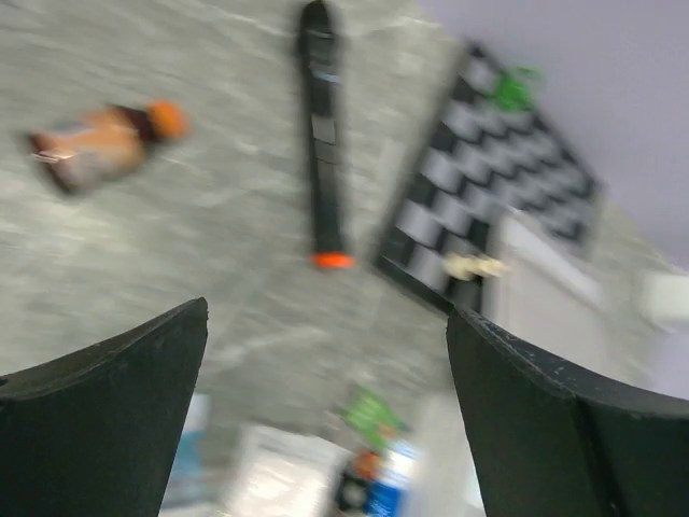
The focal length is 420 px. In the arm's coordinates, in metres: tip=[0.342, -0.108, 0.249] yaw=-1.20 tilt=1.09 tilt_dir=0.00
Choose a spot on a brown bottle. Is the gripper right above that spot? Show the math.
Brown bottle: at (92, 150)
Going straight down, the gripper lands at: (174, 303)
Gap right in the picture: about -0.066 m
Gap up in the picture: about 0.101 m
Picture right, in the arm's axes = (cos(yaw), sin(yaw)) = (cos(-1.20), sin(-1.20)) = (0.362, -0.932)
Picture up, in the arm's axes = (-sin(yaw), cos(yaw)) = (0.932, 0.362)
Move = gap right * picture right + gap up * picture up = -0.066 * (0.362, -0.932) + 0.101 * (0.932, 0.362) = (0.070, 0.098) m
Goal = tip + move = (0.342, -0.108) + (0.070, 0.098) = (0.412, -0.010) m
Distance to move = sqrt(0.070^2 + 0.098^2) = 0.120 m
Lined up (within 0.02 m)? 0.120 >= 0.02, so no
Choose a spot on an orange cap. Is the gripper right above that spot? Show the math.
Orange cap: at (168, 119)
Going straight down, the gripper lands at: (174, 303)
Gap right in the picture: about -0.017 m
Gap up in the picture: about 0.141 m
Picture right, in the arm's axes = (cos(yaw), sin(yaw)) = (cos(-1.20), sin(-1.20)) = (0.362, -0.932)
Picture up, in the arm's axes = (-sin(yaw), cos(yaw)) = (0.932, 0.362)
Move = gap right * picture right + gap up * picture up = -0.017 * (0.362, -0.932) + 0.141 * (0.932, 0.362) = (0.125, 0.067) m
Goal = tip + move = (0.342, -0.108) + (0.125, 0.067) = (0.467, -0.041) m
Distance to move = sqrt(0.125^2 + 0.067^2) = 0.142 m
Lined up (within 0.02 m)? 0.142 >= 0.02, so no
